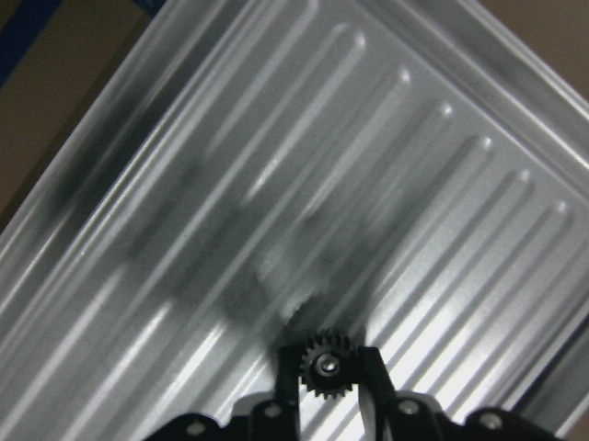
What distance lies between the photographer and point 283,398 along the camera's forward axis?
4.74 inches

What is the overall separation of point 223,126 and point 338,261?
0.062 m

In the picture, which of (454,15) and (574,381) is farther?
(574,381)

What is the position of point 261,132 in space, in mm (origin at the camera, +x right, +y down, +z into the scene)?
(-12, -30, 146)

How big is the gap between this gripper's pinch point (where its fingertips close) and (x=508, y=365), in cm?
7.0

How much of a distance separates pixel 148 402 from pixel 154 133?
0.096 m

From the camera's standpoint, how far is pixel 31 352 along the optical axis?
0.148 m

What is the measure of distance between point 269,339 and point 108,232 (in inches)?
2.65

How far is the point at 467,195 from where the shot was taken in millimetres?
155

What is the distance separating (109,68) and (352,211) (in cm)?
9.5

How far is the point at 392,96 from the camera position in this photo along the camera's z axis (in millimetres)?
148

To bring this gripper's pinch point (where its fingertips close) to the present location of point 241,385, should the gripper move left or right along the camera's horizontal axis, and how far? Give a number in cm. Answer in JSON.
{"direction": "left", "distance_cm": 3.2}

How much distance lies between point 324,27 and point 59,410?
0.534 ft

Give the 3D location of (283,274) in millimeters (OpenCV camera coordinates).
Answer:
(-4, 19, 153)

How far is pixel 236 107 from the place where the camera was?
14.4 centimetres

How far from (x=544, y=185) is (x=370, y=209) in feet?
0.214

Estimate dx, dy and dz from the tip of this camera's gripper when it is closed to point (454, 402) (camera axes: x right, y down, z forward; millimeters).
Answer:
(49, 13, 4)

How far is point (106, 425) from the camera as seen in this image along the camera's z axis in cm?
15.4

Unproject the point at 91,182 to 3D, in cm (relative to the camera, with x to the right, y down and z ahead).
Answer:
(-6.8, -1.3, 14.3)

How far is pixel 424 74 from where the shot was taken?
0.148 metres

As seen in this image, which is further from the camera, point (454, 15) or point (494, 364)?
point (494, 364)

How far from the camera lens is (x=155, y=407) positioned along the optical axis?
0.507 ft

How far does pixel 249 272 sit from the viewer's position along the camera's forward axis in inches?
5.96
